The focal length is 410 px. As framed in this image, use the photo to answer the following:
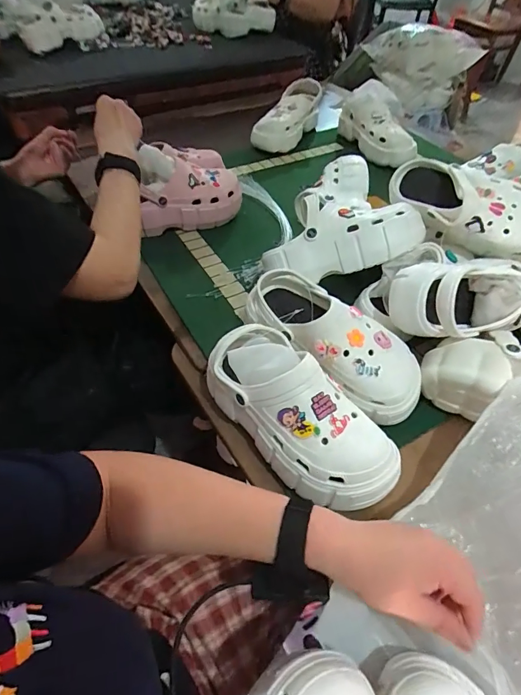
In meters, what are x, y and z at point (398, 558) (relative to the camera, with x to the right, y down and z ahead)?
(0.108, 0.166, 0.323)

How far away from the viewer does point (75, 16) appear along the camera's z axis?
1.042m

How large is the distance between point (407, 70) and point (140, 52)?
0.863 meters

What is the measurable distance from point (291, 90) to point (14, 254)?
0.886m

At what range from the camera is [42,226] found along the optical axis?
0.540 metres

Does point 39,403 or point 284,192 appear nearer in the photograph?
point 39,403

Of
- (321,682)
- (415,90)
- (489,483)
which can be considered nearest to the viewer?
(321,682)

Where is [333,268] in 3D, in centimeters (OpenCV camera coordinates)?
(10.9, -11.7, 61.3)

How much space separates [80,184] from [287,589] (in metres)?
0.914

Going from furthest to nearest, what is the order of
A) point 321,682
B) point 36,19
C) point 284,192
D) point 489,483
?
point 36,19, point 284,192, point 489,483, point 321,682

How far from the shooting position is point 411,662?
13.58 inches

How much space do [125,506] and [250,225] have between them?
0.628 m

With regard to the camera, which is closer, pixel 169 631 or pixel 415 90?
pixel 169 631

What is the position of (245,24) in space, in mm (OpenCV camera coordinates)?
(-53, -1163, 1482)

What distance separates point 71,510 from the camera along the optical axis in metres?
0.315

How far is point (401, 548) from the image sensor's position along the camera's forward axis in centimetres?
32.7

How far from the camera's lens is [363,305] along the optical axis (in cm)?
60.1

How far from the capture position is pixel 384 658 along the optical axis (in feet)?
1.241

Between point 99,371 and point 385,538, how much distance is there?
0.551 metres

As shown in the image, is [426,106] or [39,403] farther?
[426,106]

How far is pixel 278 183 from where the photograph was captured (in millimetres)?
1011

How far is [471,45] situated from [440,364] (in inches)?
54.78

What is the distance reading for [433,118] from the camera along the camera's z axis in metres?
1.333
